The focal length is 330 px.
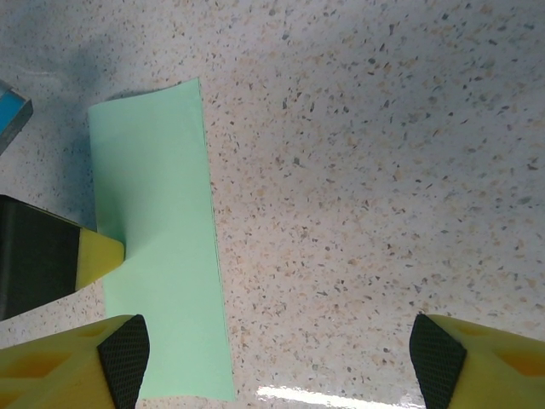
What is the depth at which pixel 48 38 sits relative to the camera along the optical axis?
0.963ft

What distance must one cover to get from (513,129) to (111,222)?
249 mm

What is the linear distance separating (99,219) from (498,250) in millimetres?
256

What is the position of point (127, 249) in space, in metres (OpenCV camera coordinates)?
(-0.106, 0.030, 0.239)

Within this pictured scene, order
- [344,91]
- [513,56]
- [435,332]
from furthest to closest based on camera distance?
[344,91]
[513,56]
[435,332]

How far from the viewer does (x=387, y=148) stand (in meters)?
0.152

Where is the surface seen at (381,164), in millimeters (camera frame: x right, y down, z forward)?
(49, -20, 153)

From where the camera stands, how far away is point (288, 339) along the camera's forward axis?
176 mm

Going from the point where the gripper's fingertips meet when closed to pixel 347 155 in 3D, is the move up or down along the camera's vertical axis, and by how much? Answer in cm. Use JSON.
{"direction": "up", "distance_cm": 6.0}

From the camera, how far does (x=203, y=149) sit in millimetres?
205

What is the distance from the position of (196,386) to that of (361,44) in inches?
8.50

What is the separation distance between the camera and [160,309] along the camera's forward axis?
22.3cm

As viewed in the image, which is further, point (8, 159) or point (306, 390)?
point (8, 159)

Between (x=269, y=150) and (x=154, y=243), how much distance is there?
4.14 inches

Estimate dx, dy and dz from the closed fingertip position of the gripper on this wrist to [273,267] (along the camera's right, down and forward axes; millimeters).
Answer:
(-1, -3, 87)

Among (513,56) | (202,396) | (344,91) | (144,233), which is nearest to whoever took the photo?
(513,56)

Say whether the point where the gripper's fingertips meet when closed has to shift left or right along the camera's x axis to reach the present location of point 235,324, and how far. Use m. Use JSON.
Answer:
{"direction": "left", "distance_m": 0.024}

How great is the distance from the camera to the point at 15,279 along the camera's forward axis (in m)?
0.165

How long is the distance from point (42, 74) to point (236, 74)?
0.219 m

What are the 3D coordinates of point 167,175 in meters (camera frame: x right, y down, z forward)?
(-0.070, -0.022, 0.220)

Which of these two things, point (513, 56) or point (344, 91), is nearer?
point (513, 56)

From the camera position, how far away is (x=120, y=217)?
0.243 metres

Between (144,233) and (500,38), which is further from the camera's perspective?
(144,233)

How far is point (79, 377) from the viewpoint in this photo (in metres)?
0.064

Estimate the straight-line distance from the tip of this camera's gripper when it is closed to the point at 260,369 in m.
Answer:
0.107

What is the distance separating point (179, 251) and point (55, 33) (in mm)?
233

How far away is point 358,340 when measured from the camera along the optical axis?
158mm
